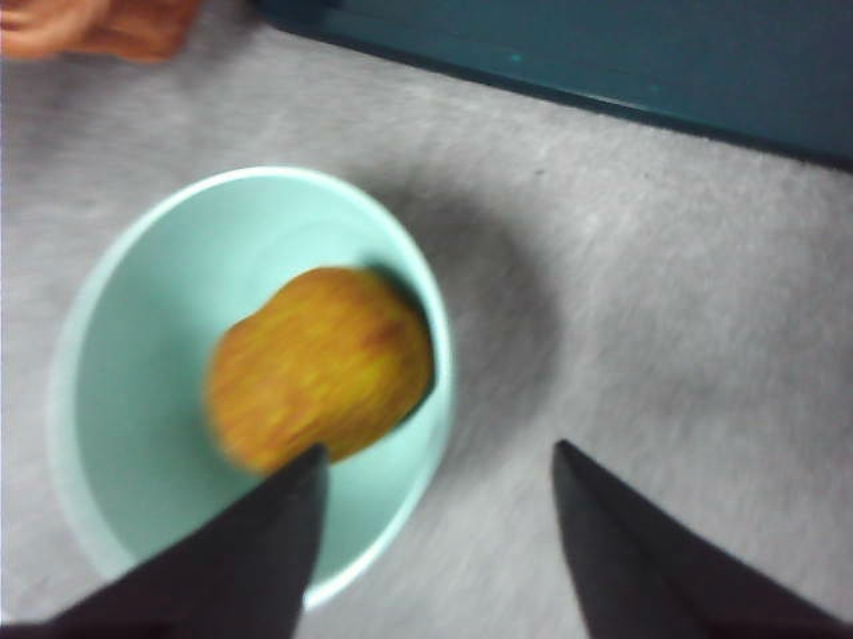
Prompt: Is the separation between the teal bowl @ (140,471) and the tool tip below 21 cm? Return a boolean.
Response: True

